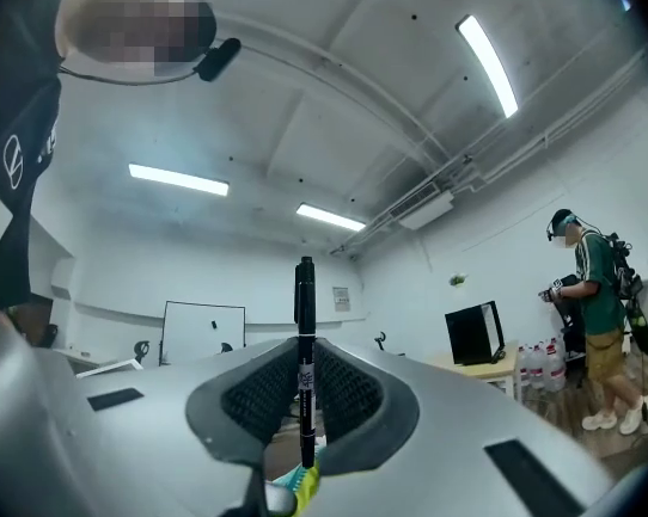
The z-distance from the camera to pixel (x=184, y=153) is 188 centimeters.
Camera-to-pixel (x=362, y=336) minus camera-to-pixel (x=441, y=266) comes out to 106 centimeters.
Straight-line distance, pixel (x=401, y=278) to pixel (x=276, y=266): 260 centimeters.
